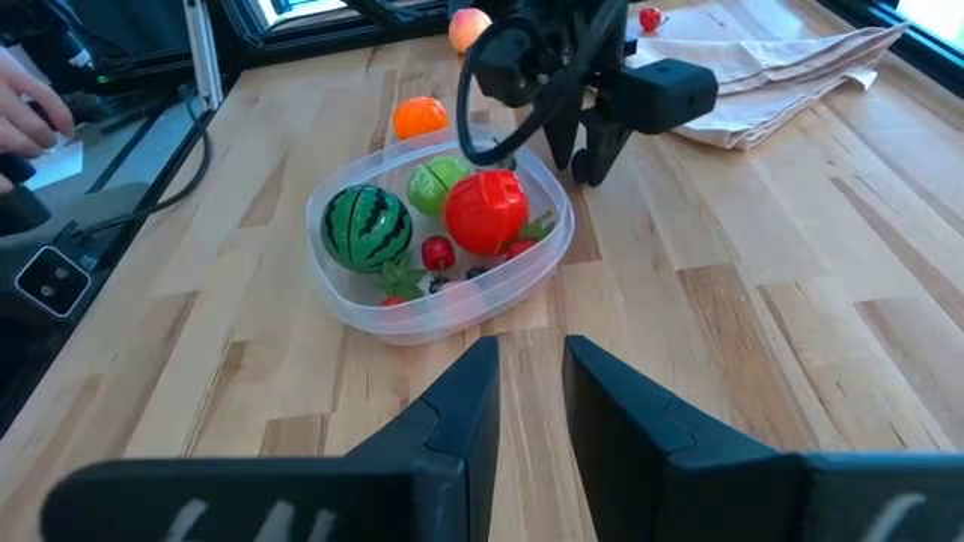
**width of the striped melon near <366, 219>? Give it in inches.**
2.2 in

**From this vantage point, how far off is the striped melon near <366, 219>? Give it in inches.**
11.9 in

